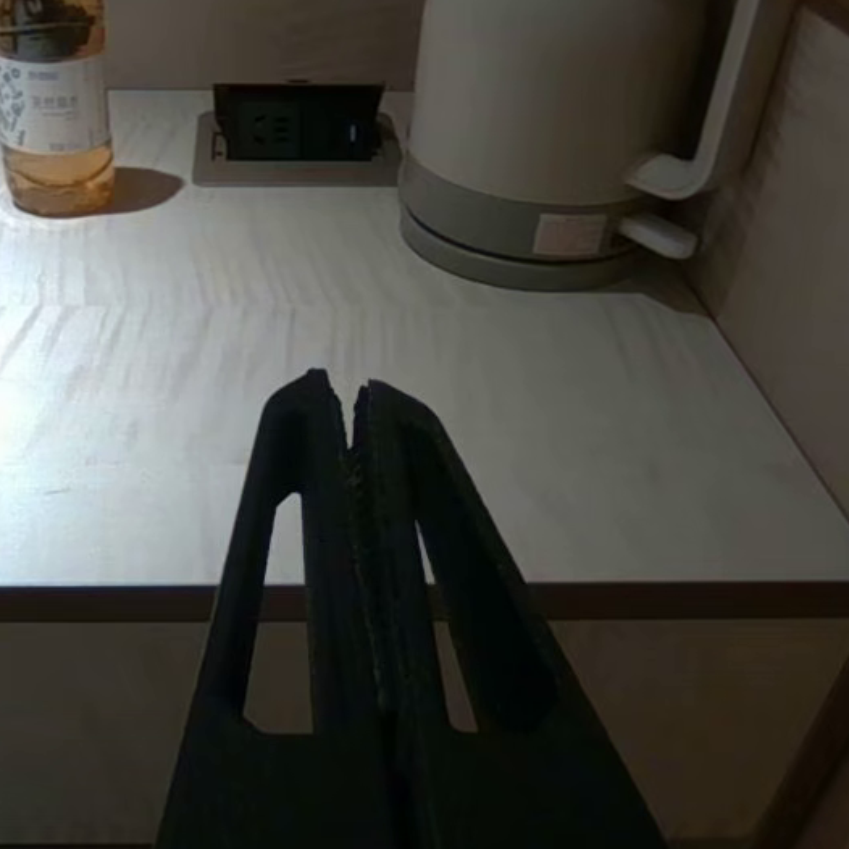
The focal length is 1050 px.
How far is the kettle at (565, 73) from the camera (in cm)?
51.3
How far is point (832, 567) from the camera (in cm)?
40.2
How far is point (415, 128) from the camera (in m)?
0.566
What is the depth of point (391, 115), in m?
0.743
